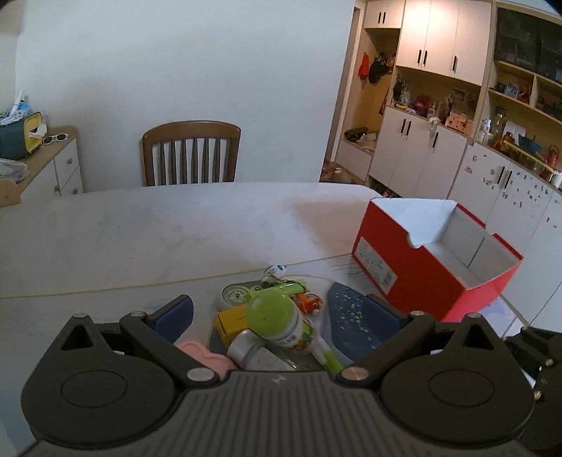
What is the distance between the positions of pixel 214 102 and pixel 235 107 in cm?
10.5

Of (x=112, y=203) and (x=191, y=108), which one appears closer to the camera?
(x=112, y=203)

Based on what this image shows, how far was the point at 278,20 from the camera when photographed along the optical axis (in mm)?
906

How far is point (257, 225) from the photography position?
484 millimetres

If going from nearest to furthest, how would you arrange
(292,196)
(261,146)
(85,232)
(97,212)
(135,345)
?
(135,345)
(85,232)
(97,212)
(292,196)
(261,146)

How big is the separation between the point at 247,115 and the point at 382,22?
2.290 m

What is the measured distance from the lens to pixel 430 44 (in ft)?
5.228

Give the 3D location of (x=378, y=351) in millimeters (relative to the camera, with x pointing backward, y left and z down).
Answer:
(-71, -31, 36)

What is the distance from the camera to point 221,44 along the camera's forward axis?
35.37 inches

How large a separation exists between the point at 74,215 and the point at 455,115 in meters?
2.604

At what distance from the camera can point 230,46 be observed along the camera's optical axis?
36.19 inches

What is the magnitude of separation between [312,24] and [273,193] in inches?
39.56

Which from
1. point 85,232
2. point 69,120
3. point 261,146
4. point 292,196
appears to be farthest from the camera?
point 261,146

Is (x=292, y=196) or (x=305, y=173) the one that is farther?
(x=305, y=173)

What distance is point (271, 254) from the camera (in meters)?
0.420

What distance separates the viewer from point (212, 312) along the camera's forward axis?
0.307 m

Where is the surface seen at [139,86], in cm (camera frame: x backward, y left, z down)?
(-86.6, 58.0, -62.1)

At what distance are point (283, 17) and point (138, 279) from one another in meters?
1.228

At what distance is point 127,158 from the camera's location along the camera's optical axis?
1017 millimetres

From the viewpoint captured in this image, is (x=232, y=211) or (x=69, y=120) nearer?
(x=232, y=211)

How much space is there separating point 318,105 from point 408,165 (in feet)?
4.556

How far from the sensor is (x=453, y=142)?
1.713 m

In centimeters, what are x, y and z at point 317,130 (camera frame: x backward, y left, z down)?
(-133.9, -21.0, -56.0)
